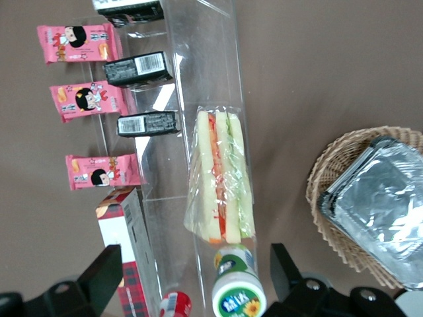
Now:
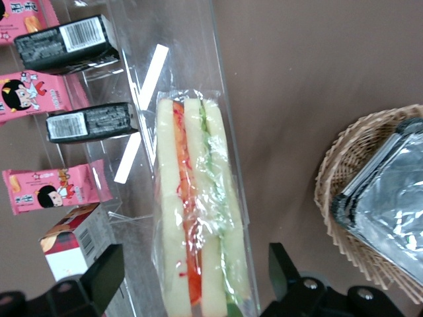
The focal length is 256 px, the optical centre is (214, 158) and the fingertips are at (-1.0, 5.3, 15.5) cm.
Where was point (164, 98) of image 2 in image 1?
[202, 110]
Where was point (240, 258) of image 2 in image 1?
[249, 213]
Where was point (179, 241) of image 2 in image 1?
[213, 199]
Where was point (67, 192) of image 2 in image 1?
[114, 175]
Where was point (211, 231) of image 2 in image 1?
[232, 195]
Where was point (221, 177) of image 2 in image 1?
[239, 164]
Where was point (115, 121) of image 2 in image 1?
[165, 123]
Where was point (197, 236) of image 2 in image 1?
[224, 197]
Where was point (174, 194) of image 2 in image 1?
[210, 172]
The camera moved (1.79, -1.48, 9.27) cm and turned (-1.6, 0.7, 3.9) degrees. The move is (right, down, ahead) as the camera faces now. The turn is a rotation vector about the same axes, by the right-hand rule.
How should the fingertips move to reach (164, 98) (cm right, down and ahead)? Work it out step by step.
Same point in image 1: (202, 110)
Lens distortion: small
Corrected for the turn = (202, 110) rotated by (1.6, -0.7, -3.9) degrees = (195, 104)
Shift in x = 195 - 164 = 31 px
Pixels from centre = 195 - 214 = -19 px
Depth = (focal length × move right - pixels from centre × move ahead) / shift = (256 × 1.79 - (-19) × 9.27) / 31 = (458.24 - (-176.13)) / 31 = 634.37 / 31 = 20.5 cm
Right of the camera = (x - centre x) × depth / focal length = (164 - 214) × 20.5 / 256 = -4.0 cm
Down from the camera = (y - centre y) × depth / focal length = (98 - 158) × 20.5 / 256 = -4.8 cm
Offset = (right, down, depth) - fingertips = (-4.0, -4.8, 20.5) - (-1.0, 5.3, 15.5) = (-3.0, -10.1, 5.0) cm
Would closing now pinch that exact spot? no
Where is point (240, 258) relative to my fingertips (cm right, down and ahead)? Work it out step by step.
Same point in image 1: (249, 213)
Lens distortion: small
Corrected for the turn = (249, 213) rotated by (1.6, -0.7, -3.9) degrees = (249, 203)
Shift in y = 203 - 258 = -55 px
Pixels from centre = 203 - 158 = 45 px
Depth = (focal length × move down - pixels from centre × move ahead) / shift = (256 × (-1.48) - 45 × 9.27) / (-55) = (-378.88 - 417.15) / (-55) = -796.03 / (-55) = 14.5 cm
Right of the camera = (x - centre x) × depth / focal length = (240 - 214) × 14.5 / 256 = 1.5 cm
Down from the camera = (y - centre y) × depth / focal length = (258 - 158) × 14.5 / 256 = 5.7 cm
Offset = (right, down, depth) - fingertips = (1.5, 5.7, 14.5) - (-1.0, 5.3, 15.5) = (2.5, 0.4, -1.0) cm
Would closing now pinch that exact spot? maybe
